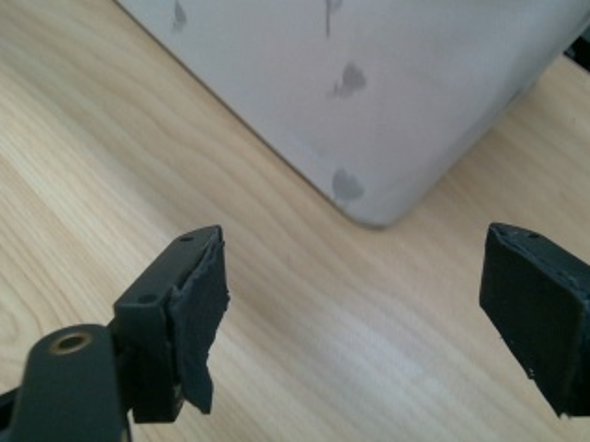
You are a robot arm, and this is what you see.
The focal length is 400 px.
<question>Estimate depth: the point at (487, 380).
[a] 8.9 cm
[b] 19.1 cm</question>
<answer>b</answer>
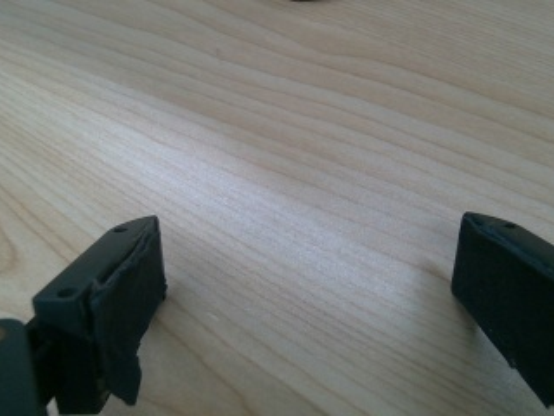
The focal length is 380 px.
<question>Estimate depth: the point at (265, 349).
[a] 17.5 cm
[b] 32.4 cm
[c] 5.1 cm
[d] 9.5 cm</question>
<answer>d</answer>
